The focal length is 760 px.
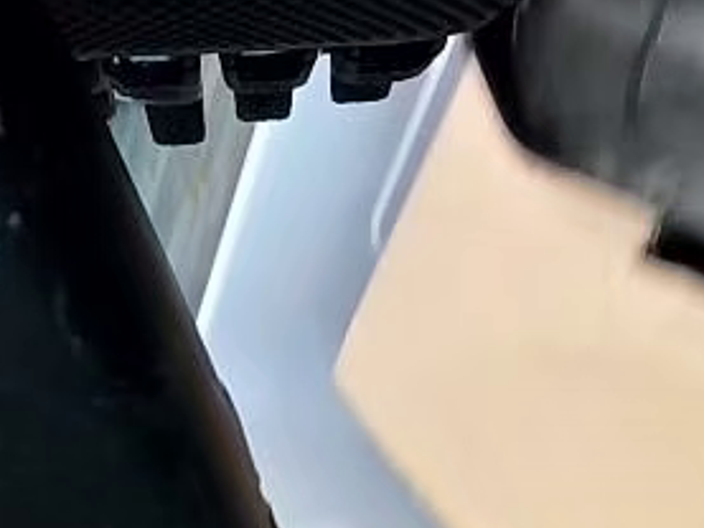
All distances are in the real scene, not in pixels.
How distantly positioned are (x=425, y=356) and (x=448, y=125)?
107mm

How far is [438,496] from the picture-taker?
36.8 cm

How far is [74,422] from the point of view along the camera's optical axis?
5.2 centimetres

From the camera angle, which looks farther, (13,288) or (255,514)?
(255,514)

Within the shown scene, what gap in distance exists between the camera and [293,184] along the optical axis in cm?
38.8

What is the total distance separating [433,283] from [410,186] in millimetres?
55

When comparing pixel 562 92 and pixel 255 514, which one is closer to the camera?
pixel 255 514

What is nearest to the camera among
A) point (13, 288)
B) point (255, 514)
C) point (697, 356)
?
point (13, 288)

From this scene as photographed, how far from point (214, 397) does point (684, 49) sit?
0.780 ft

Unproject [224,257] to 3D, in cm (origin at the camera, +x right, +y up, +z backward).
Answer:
(-6.6, 0.4, -39.6)

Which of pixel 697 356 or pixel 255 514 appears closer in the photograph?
pixel 255 514

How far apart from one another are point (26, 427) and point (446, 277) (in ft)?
1.071

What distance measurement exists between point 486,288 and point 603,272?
56 mm

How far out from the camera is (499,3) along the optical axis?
7.4 centimetres

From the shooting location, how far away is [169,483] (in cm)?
5.8

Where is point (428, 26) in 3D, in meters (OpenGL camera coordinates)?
(0.006, 0.022, -0.076)

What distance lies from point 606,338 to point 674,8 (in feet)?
0.363

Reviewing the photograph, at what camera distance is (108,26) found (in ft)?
0.224

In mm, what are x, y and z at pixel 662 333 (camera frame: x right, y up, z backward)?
(101, -25, -286)

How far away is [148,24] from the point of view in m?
0.069

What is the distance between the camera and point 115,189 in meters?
0.056

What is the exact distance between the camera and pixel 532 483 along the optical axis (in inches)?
12.82

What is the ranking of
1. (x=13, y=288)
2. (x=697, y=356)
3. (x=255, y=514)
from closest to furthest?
(x=13, y=288), (x=255, y=514), (x=697, y=356)
